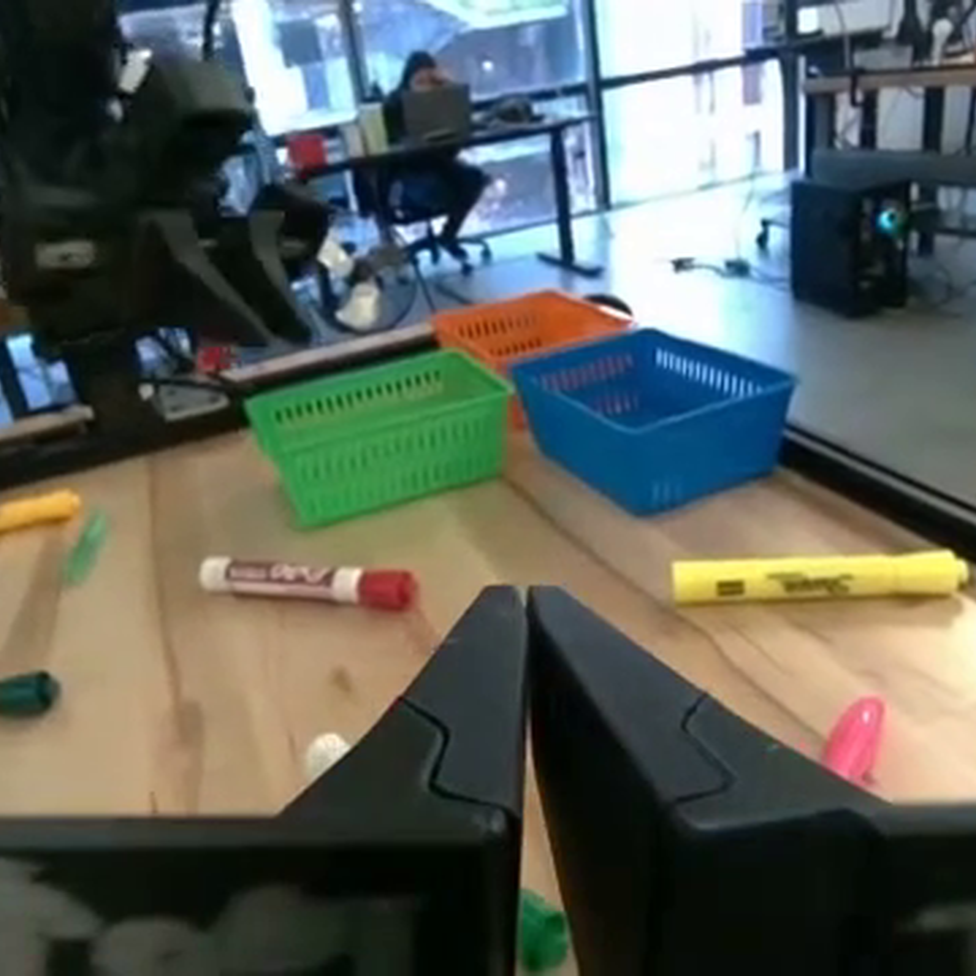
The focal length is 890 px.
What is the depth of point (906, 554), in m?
0.407
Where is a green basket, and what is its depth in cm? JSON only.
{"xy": [383, 435], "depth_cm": 50.8}
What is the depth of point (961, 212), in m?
3.389
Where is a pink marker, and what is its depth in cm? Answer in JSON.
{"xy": [852, 744], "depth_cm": 29.7}
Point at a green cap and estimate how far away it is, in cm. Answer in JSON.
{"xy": [540, 917], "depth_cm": 24.5}
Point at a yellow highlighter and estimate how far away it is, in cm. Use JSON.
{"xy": [925, 573], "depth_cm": 36.8}
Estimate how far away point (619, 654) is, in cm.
8.5
